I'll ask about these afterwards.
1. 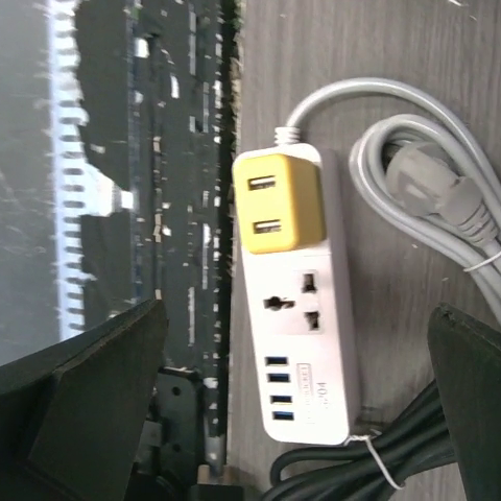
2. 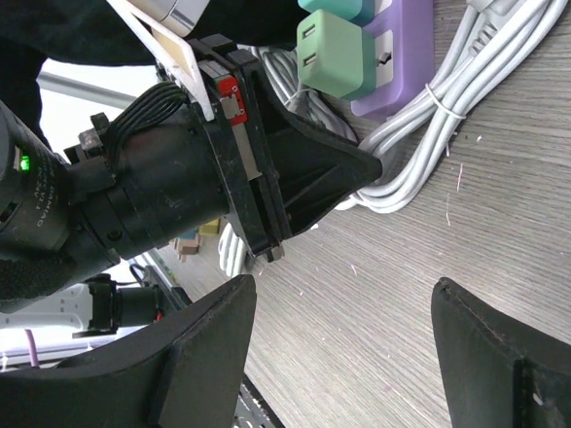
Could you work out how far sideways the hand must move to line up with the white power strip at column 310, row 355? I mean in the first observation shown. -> Right 0.7 cm.
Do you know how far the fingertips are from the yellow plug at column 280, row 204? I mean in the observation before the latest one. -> Approximately 5.1 cm.
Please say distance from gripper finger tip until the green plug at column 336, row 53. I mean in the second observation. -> Approximately 15.5 cm.
